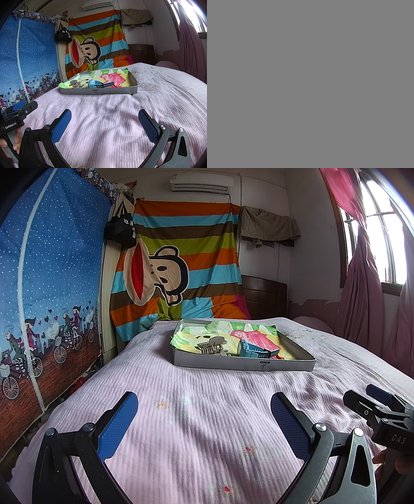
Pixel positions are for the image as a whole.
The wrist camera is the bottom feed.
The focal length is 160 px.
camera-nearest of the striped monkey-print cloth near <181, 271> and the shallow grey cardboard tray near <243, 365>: the shallow grey cardboard tray
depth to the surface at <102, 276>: 100.2cm
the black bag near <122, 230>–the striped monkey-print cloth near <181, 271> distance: 75.4cm
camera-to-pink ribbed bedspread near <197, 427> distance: 16.4cm
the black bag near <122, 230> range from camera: 83.6cm
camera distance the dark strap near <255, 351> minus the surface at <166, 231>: -100.8cm
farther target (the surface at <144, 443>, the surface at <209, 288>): the surface at <209, 288>
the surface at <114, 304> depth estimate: 122.0cm
